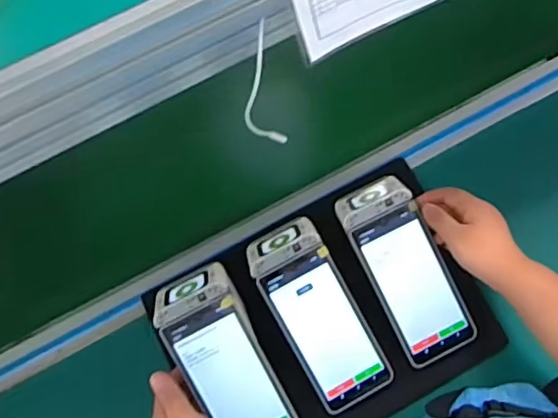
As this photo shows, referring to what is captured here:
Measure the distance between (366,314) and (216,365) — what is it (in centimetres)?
16.7

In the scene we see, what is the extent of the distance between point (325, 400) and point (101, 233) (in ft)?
1.144

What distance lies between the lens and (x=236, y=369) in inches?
24.24

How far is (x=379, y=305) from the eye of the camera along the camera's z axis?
2.022 feet

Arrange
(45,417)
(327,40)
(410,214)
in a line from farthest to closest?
(45,417) → (410,214) → (327,40)

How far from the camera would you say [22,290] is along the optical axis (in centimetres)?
75.5

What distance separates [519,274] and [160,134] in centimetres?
44.6

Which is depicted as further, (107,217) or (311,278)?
(107,217)

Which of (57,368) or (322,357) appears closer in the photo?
(322,357)

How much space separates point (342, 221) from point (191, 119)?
23.0cm

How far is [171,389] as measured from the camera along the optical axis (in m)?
0.592

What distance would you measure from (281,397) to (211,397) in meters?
0.073

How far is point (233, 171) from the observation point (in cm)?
75.5

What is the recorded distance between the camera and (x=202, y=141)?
72.5 cm

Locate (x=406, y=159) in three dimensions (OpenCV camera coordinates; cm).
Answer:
(16.1, -6.2, 68.9)

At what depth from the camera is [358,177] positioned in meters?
0.685

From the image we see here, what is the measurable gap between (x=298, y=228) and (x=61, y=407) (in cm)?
33.8

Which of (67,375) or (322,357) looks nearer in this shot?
(322,357)

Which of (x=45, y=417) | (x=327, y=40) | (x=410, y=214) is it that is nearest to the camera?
(x=327, y=40)

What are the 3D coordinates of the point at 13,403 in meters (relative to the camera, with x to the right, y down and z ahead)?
(-0.293, 0.221, 0.708)

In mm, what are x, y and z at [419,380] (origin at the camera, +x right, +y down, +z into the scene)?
(158, 191, 614)

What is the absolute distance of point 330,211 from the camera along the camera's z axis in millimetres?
650

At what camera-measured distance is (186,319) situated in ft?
2.024
